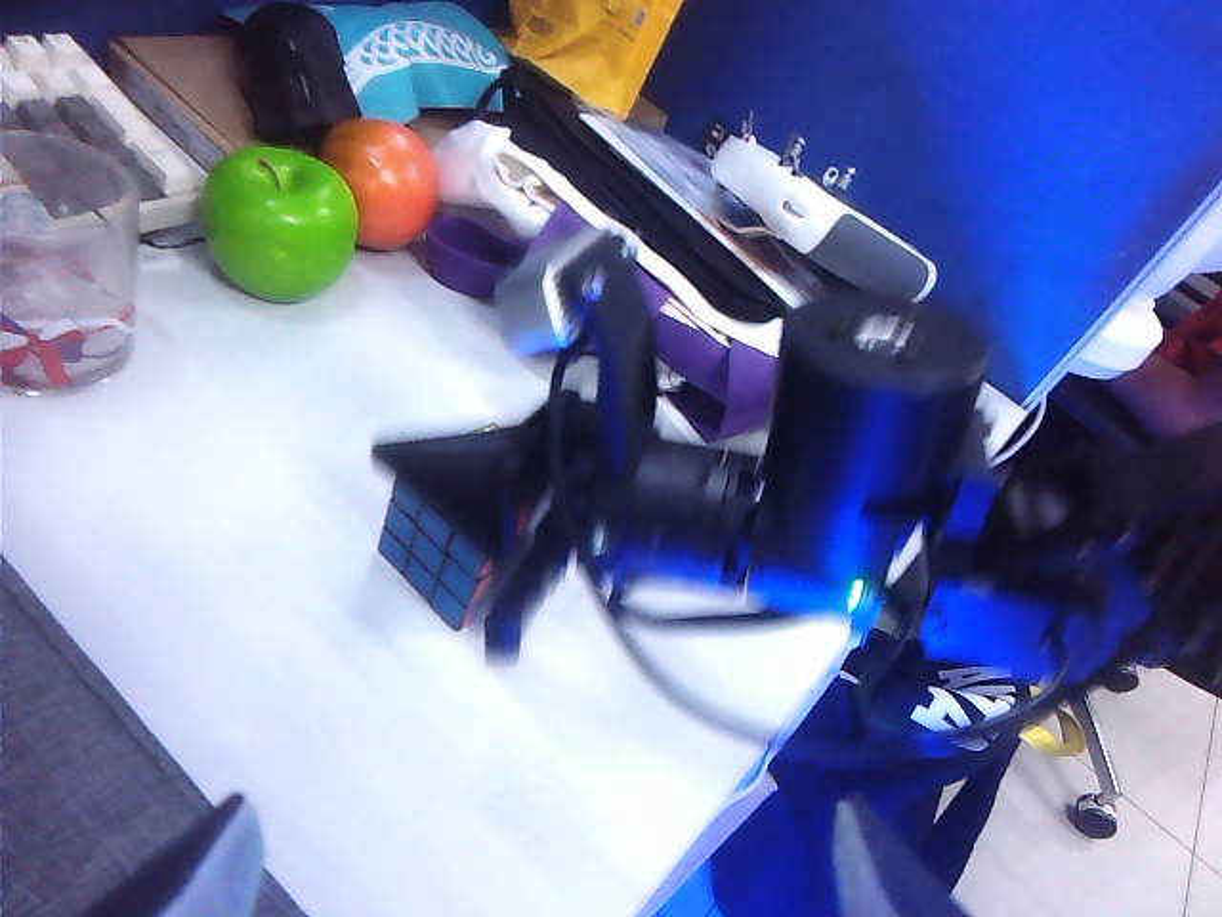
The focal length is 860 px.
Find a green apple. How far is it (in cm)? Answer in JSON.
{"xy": [277, 211], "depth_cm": 45.1}
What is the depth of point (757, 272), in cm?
60.8
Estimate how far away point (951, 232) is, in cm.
71.9
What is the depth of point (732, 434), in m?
0.543
